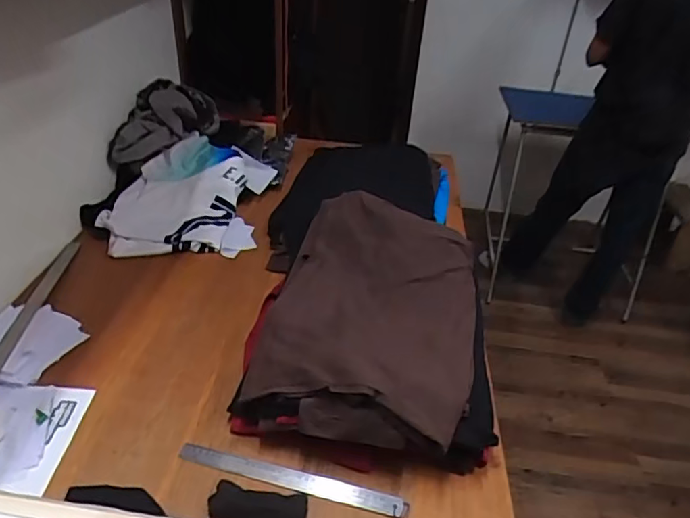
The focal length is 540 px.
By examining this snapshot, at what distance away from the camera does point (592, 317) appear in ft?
8.073

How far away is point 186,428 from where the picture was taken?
81.9cm

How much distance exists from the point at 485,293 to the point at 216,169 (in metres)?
1.542

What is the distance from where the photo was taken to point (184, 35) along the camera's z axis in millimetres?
1703

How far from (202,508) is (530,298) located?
84.59 inches

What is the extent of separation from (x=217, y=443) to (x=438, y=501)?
0.330 m

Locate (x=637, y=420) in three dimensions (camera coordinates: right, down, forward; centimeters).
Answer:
(107.0, 58.9, 198.4)

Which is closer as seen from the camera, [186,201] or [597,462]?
[186,201]

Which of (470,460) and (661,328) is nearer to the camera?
(470,460)

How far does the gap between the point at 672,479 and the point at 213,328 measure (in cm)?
161.0

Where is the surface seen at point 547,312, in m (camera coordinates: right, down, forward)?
(0.903, 0.237, 2.419)

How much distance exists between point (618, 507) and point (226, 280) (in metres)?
1.389

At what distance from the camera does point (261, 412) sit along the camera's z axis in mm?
784

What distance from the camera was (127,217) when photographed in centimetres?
122.7

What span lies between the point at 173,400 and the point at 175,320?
19.9 centimetres

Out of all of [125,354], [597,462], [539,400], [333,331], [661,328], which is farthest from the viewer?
[661,328]

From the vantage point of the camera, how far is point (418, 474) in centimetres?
79.8

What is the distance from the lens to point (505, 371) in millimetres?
2067

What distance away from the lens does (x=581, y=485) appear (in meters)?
1.711

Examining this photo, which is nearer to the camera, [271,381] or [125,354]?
[271,381]

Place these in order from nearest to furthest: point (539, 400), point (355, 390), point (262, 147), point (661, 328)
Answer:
point (355, 390), point (262, 147), point (539, 400), point (661, 328)

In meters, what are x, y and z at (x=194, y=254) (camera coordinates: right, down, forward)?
(-0.323, -0.009, 1.169)

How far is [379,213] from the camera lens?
1.071 m
